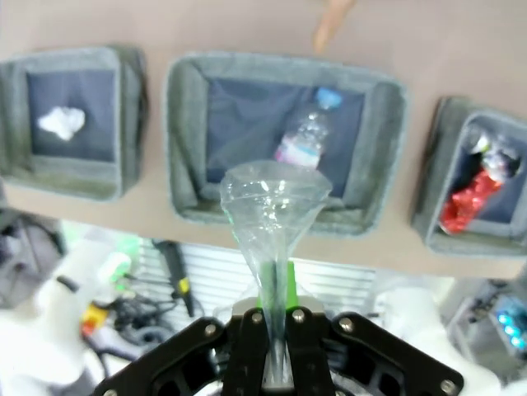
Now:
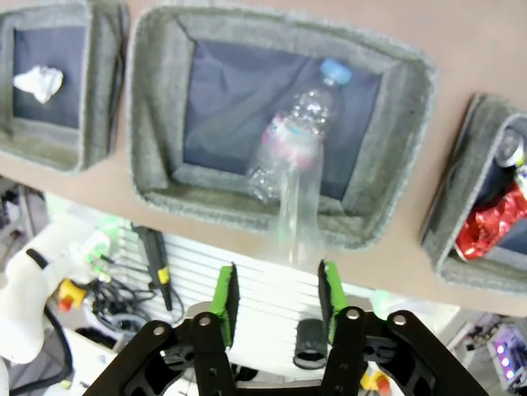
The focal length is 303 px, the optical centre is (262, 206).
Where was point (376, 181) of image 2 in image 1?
[368, 178]
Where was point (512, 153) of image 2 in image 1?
[476, 142]
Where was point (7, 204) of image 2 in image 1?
[8, 238]
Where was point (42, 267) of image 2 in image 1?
[74, 291]
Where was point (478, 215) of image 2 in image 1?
[454, 196]
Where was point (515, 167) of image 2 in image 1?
[480, 153]
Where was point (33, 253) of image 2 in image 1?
[64, 279]
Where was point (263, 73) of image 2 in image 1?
[269, 102]
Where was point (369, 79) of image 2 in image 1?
[354, 99]
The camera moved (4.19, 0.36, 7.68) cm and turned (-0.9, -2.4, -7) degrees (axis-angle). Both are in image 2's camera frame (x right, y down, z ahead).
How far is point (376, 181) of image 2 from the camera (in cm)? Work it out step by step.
Same point in image 1: (368, 178)
Lens distortion: too large to triangulate
Depth: about 33.2 cm
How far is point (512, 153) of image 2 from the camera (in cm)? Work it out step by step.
Same point in image 1: (476, 142)
Lens distortion: too large to triangulate
Depth: about 25.7 cm
